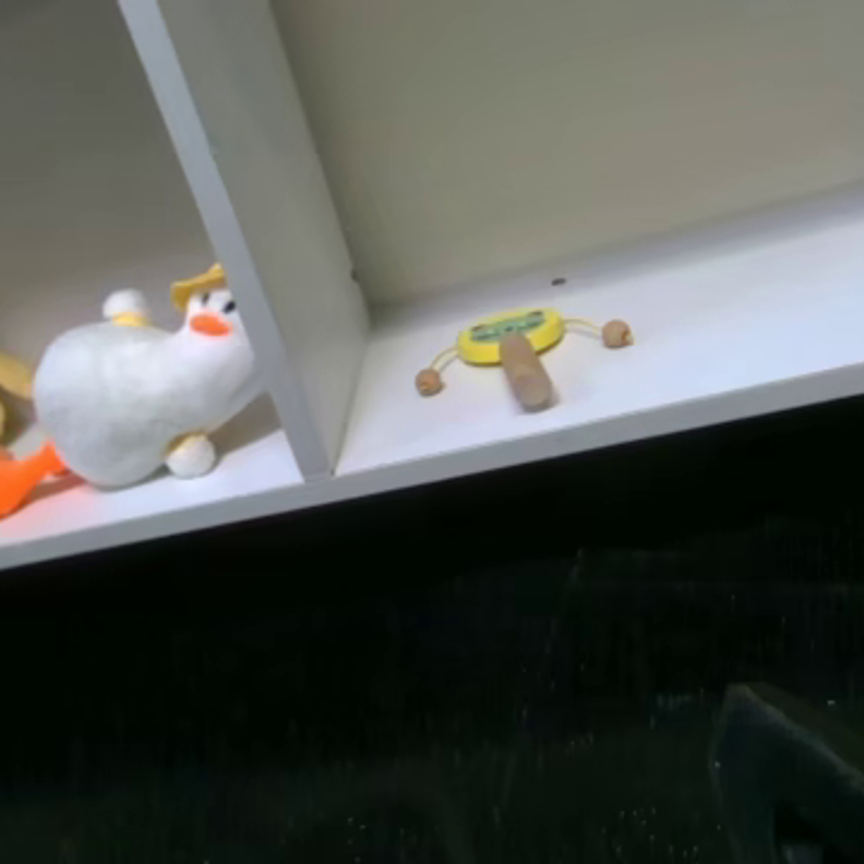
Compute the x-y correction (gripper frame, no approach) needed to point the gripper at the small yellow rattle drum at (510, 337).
0.07 m to the right / 0.06 m down.
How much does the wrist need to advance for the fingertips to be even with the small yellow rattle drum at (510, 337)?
Approx. 0.28 m.
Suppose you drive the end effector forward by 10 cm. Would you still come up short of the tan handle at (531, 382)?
Yep.
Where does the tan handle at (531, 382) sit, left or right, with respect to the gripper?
Right.
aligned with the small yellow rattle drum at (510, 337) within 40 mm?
Nope.
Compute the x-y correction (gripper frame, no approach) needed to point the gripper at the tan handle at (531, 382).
0.07 m to the right / 0.06 m down.
